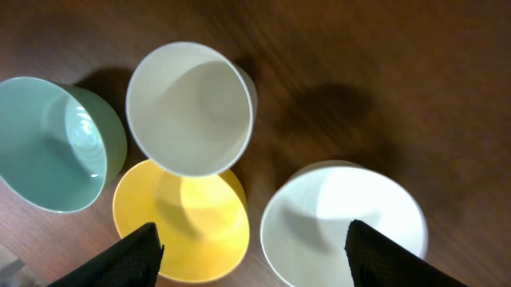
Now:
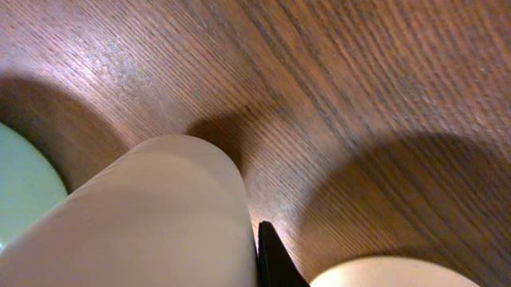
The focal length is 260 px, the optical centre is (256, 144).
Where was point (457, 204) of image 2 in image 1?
[351, 124]
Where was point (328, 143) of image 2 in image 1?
[284, 94]
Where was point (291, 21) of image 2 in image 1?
[264, 34]
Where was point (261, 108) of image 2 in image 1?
[250, 77]
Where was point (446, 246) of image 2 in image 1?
[353, 153]
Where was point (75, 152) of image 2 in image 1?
hidden
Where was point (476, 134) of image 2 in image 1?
[350, 84]
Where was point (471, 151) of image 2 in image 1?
[351, 93]
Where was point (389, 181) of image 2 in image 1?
[317, 114]
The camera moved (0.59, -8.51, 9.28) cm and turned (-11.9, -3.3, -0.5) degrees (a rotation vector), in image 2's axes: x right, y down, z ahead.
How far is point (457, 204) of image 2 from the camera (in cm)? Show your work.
Match in image 1: (351, 124)
Lens distortion: small
With the camera's turn undone = (351, 124) rotated by (11.9, 3.3, 0.5) degrees = (373, 68)
Shift in y = 68 − 204 = -136 px
Pixels from centre = 68 − 144 = -76 px
Depth = (focal length × move down − pixels from centre × move ahead) / shift = (260 × (-8.51) − (-76) × 9.28) / (-136) = (-2212.6 − (-705.28)) / (-136) = -1507.32 / (-136) = 11.1 cm
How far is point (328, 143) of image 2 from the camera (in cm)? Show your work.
Match in image 1: (284, 94)
Lens distortion: small
With the camera's turn undone = (284, 94) rotated by (11.9, 3.3, 0.5) degrees = (302, 34)
Shift in y = 34 − 143 = -109 px
Pixels from centre = 34 − 144 = -110 px
Depth = (focal length × move down − pixels from centre × move ahead) / shift = (260 × (-8.51) − (-110) × 9.28) / (-109) = (-2212.6 − (-1020.8)) / (-109) = -1191.8 / (-109) = 10.9 cm
